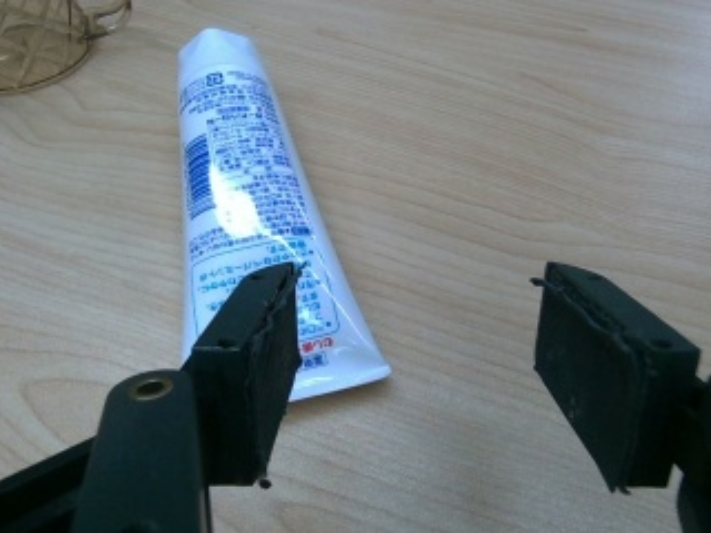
Of the pair point (587, 176) and point (392, 41), the one farther out is point (392, 41).
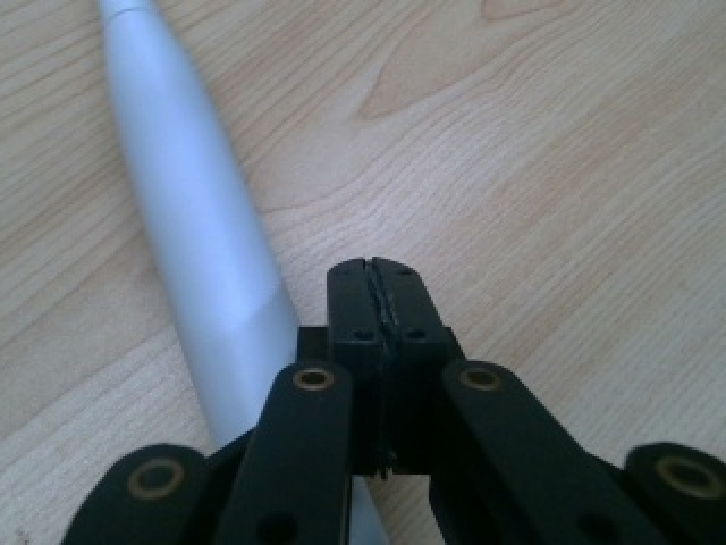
Of the pair point (225, 123) and point (296, 330), the one farther out is point (225, 123).
